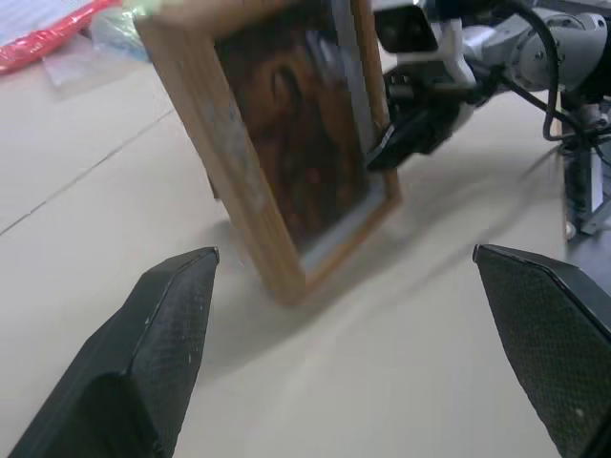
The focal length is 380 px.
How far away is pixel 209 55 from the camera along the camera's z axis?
15.8cm

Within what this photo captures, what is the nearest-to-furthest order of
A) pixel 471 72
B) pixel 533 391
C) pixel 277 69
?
pixel 533 391
pixel 277 69
pixel 471 72

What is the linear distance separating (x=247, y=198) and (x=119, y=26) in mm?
455

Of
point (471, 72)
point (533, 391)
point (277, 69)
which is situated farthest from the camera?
point (471, 72)

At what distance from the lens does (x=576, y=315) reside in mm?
65

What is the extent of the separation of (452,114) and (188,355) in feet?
0.828

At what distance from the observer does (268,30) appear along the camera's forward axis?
0.573 feet

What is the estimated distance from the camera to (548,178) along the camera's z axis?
32.2 centimetres

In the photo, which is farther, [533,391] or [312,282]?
[312,282]

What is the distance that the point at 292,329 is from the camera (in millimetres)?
227

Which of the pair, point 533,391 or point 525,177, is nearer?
point 533,391

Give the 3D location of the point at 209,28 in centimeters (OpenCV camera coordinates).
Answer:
(-4.0, -8.4, 15.4)

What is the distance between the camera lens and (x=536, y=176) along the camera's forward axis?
32.3cm

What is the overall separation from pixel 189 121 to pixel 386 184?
141mm

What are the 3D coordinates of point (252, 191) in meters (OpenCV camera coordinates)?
(-0.027, -0.020, 0.191)

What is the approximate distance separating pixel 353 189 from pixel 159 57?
0.439 feet

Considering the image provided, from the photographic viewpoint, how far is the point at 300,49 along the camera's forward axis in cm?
19.1

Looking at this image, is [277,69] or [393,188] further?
[393,188]

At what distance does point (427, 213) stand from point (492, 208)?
5.4 cm

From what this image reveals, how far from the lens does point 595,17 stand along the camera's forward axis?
0.876ft

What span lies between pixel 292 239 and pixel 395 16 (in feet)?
0.500

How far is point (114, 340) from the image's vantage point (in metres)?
0.061

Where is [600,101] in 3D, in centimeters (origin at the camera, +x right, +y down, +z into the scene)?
(22.7, -9.9, 28.5)
